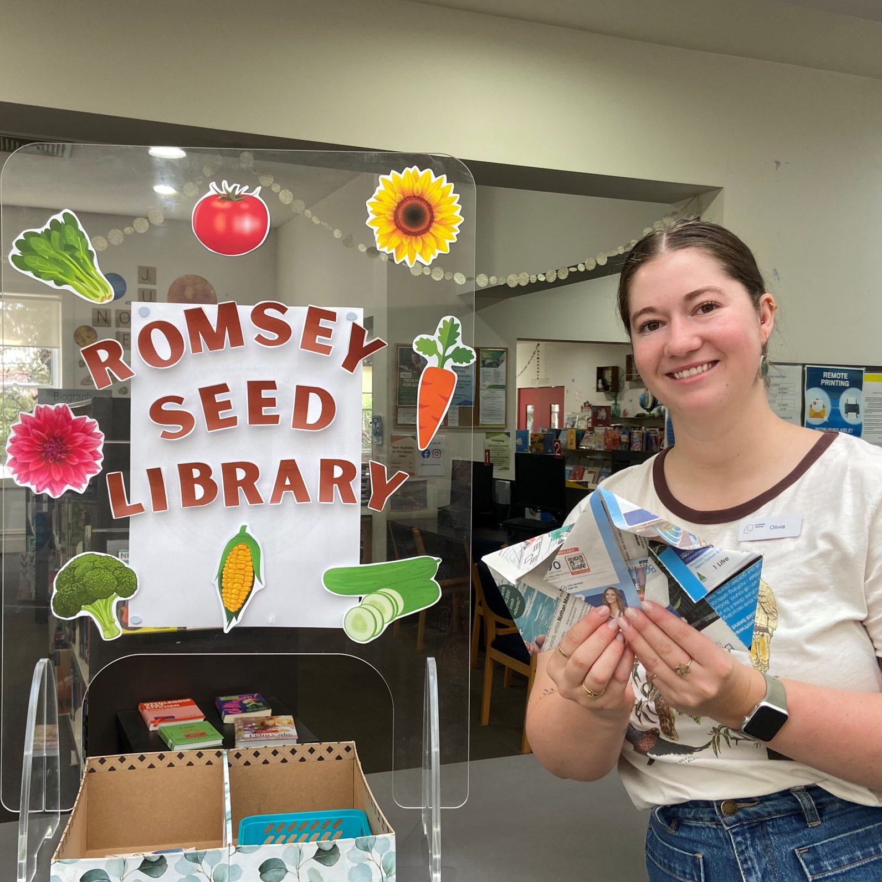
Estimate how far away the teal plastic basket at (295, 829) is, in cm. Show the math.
Edges: (238, 831), (369, 822)
True size ~ 18.3 cm
Size in pixels = sqrt((369 - 238)**2 + (831 - 822)**2) = 131 px
Focal length ~ 940 px
Depth = focal length * true size / size in pixels = 940 * 18.3 / 131 = 131.3 cm
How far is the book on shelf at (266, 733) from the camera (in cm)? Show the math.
Edges: (235, 733), (296, 728)
True size ~ 14.2 cm
Size in pixels = sqrt((296 - 235)**2 + (733 - 728)**2) = 61 px
Depth = focal length * true size / size in pixels = 940 * 14.2 / 61 = 218.8 cm
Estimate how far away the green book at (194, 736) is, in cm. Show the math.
Edges: (160, 738), (220, 733)
True size ~ 13.7 cm
Size in pixels = sqrt((220 - 160)**2 + (738 - 733)**2) = 60 px
Depth = focal length * true size / size in pixels = 940 * 13.7 / 60 = 214.6 cm
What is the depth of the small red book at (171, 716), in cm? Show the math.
Edges: (142, 718), (197, 705)
True size ~ 14.4 cm
Size in pixels = sqrt((197 - 142)**2 + (718 - 705)**2) = 57 px
Depth = focal length * true size / size in pixels = 940 * 14.4 / 57 = 237.5 cm
